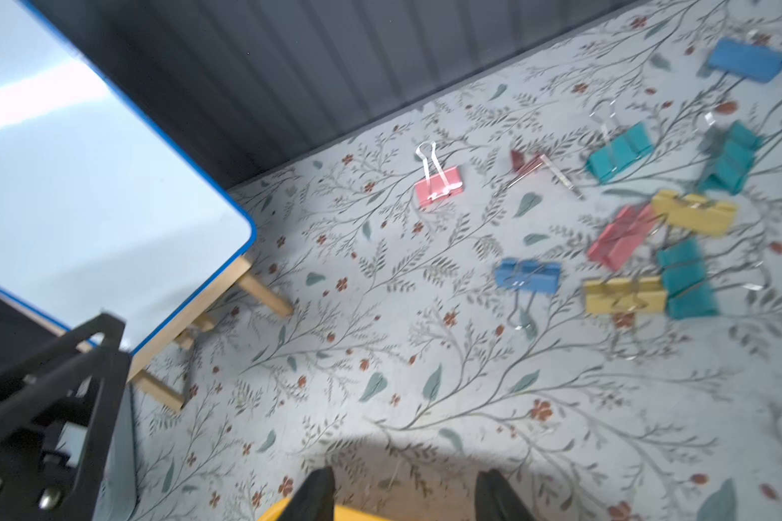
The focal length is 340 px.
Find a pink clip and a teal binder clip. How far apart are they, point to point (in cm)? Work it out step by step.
Pink clip: at (624, 234), depth ~ 26.6 cm
Teal binder clip: at (725, 176), depth ~ 25.8 cm
Gap in the image plane ~ 8.2 cm
Depth gap = 26.6 - 25.8 = 0.8 cm
Total distance = sqrt(gap in the image plane**2 + depth gap**2) = sqrt(8.2**2 + 0.8**2) = 8.2 cm
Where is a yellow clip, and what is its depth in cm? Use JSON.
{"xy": [705, 216], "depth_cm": 25.1}
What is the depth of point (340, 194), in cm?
46.3
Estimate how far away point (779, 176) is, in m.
0.25
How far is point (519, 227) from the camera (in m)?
0.33
